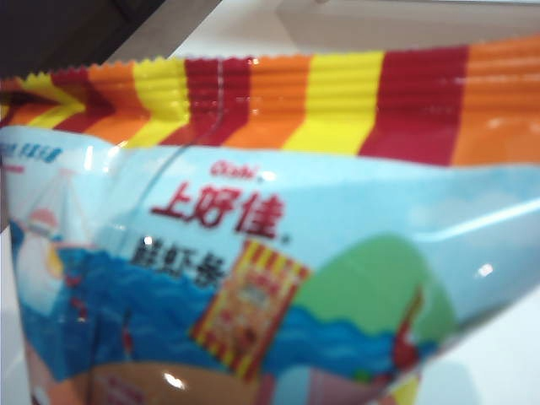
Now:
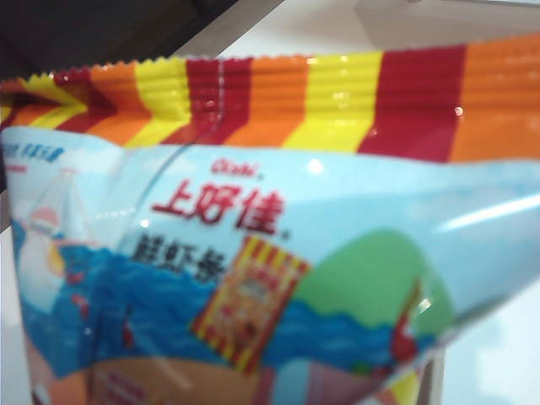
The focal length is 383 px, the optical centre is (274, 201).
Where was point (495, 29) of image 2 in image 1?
[385, 22]
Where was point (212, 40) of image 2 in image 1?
[143, 44]
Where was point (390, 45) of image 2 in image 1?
[309, 42]
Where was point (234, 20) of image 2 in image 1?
[162, 22]
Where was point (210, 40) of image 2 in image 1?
[141, 44]
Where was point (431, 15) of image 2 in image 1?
[337, 14]
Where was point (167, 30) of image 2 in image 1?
[95, 39]
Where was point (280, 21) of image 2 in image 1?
[216, 27]
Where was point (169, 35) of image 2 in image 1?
[98, 44]
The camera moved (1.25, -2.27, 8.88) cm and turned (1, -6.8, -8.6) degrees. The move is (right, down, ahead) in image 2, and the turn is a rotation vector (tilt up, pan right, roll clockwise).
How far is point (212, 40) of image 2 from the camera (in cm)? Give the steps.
In image 1: (143, 44)
Lens distortion: small
Without the rotation = (143, 44) rotated by (-1, 6.8, 8.6) degrees = (216, 42)
Shift in x = 216 - 212 = 4 px, too small to triangulate
Depth by eye ≈ 236.5 cm
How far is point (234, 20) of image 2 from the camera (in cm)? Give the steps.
In image 1: (162, 22)
Lens distortion: small
Without the rotation = (162, 22) rotated by (-1, 6.8, 8.6) degrees = (237, 23)
Shift in x = 237 - 234 = 3 px, too small to triangulate
Depth by eye ≈ 242.6 cm
